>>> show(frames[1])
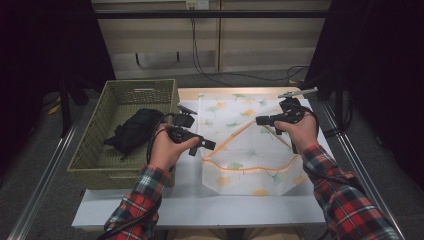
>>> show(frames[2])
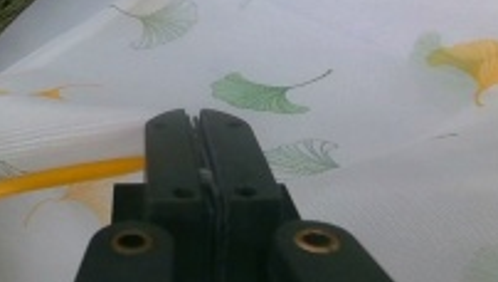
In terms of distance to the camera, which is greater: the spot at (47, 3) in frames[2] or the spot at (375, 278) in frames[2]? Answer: spot at (47, 3) in frames[2]
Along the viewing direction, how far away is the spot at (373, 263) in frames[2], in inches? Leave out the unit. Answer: 2.8
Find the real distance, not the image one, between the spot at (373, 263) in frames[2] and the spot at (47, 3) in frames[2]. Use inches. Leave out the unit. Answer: 13.4
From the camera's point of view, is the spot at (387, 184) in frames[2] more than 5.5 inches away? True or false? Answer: true
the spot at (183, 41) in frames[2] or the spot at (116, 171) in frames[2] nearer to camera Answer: spot at (116, 171) in frames[2]
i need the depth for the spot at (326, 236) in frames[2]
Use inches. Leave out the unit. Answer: 3.0
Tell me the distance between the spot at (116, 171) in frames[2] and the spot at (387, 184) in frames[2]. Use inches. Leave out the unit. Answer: 5.1
